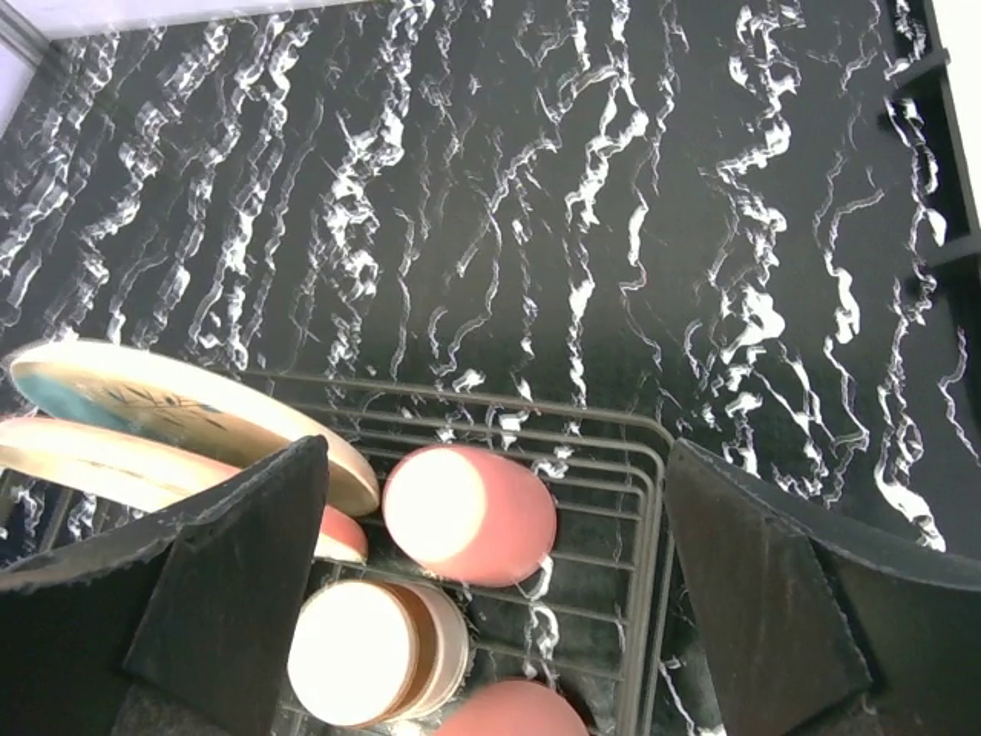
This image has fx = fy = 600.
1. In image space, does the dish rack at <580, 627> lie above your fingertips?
no
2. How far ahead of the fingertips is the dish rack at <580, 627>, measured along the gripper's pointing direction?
around 3.7cm
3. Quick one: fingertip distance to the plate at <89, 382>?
around 26.1cm
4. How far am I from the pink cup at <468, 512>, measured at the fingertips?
around 13.5cm
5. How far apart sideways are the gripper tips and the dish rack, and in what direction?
right: 5.3cm
